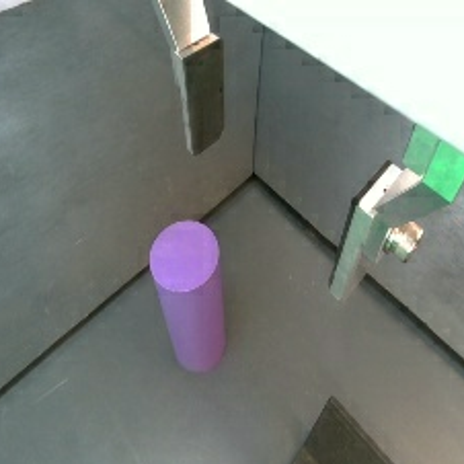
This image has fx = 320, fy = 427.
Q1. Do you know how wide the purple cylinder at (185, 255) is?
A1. 4.4 centimetres

